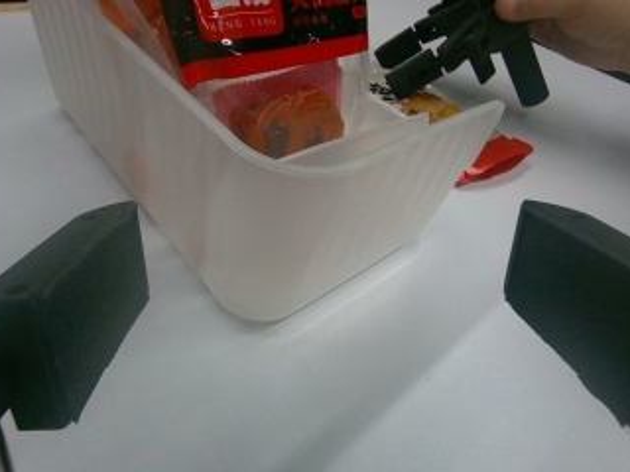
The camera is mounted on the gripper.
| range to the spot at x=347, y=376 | 17.6 centimetres. |
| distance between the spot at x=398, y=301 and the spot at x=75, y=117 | 20.8 centimetres. |
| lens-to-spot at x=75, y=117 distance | 24.1 centimetres. |
